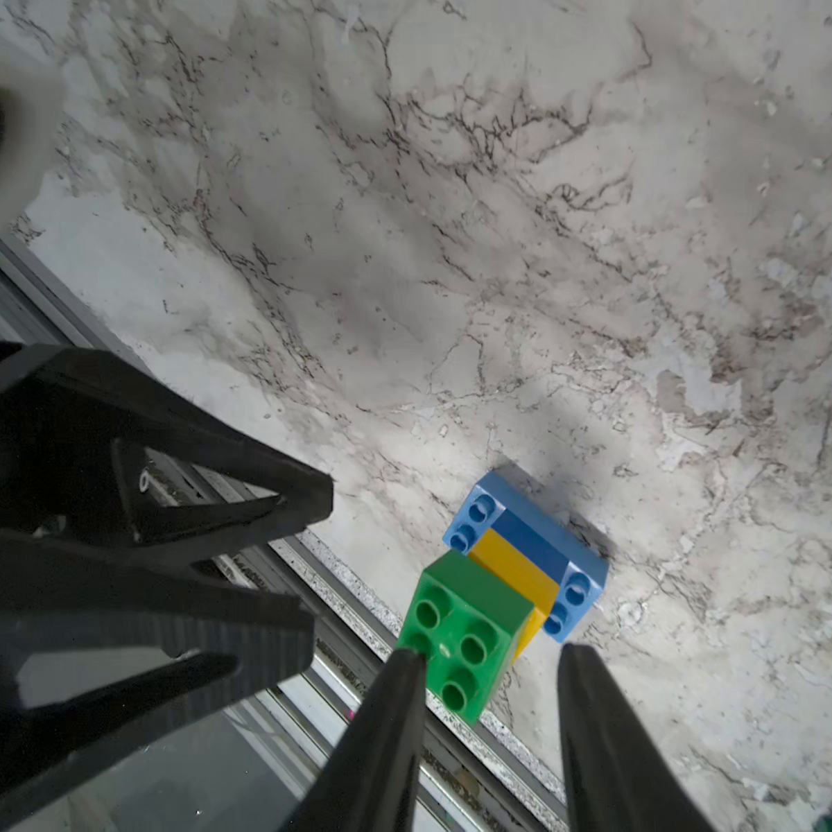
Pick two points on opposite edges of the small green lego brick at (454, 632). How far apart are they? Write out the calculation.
Actual size ~ 3.0 cm
Edges: (410, 607), (510, 664)
Size in pixels = sqrt((510 - 410)**2 + (664 - 607)**2) = 115 px
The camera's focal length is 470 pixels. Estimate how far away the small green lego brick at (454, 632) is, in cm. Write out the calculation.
Distance = focal length * actual size / size in pixels = 470 * 3.0 / 115 = 12.3 cm
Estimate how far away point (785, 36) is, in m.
0.151
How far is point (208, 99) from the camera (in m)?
0.238
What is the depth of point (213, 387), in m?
0.268
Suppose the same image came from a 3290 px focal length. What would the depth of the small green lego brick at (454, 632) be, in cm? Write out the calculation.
Distance = focal length * actual size / size in pixels = 3290 * 3.0 / 115 = 85.8 cm
